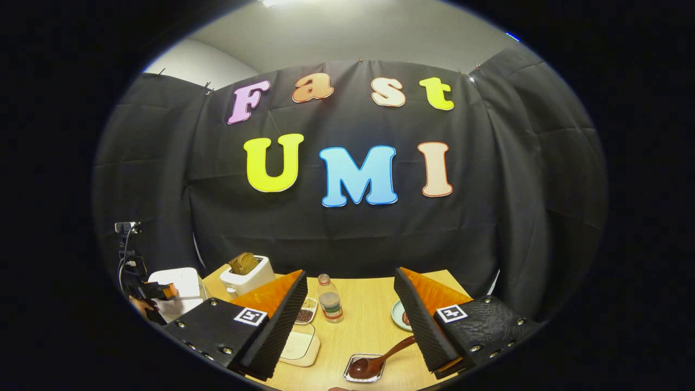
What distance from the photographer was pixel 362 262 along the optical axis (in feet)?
2.485

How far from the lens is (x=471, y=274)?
27.76 inches

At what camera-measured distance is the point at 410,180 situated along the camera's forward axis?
0.741 metres

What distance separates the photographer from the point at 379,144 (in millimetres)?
746

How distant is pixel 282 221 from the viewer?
0.766m

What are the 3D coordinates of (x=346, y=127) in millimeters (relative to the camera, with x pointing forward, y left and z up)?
(746, 11, 375)

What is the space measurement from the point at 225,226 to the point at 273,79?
3.312 ft

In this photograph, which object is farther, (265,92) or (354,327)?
(265,92)

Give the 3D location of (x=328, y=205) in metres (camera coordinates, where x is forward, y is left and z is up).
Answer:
(0.754, 0.088, -0.033)

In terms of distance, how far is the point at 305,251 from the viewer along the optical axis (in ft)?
2.516

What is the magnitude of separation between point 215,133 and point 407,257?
1264 mm

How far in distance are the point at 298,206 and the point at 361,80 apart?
2.684 feet

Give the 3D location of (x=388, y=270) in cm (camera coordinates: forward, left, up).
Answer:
(75.1, -19.0, -38.4)

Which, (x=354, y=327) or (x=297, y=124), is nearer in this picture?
(x=354, y=327)

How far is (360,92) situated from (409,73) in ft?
1.276

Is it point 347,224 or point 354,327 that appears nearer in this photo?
point 354,327

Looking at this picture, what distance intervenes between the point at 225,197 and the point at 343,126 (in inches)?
29.01

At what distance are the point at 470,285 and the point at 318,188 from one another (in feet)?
3.420

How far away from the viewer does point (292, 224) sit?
76.5cm

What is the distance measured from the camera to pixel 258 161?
74.6cm

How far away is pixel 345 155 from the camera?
2.451 feet
